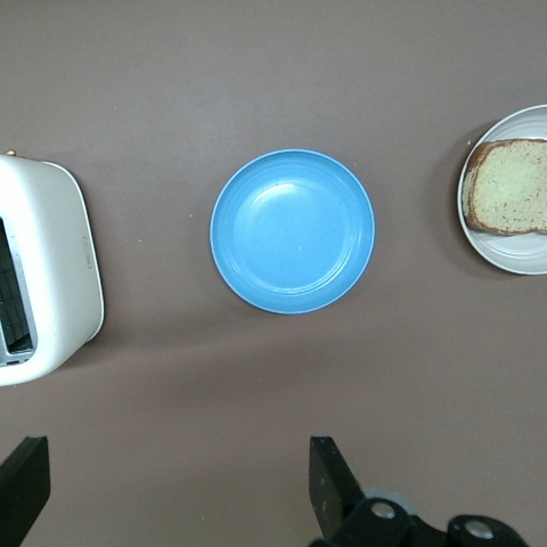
Hooking the toaster and towing it leftward across the picture would take it which way, toward the centre or away from the centre? Away from the centre.
Would a person facing the camera need to reach to their left to get the toaster? No.
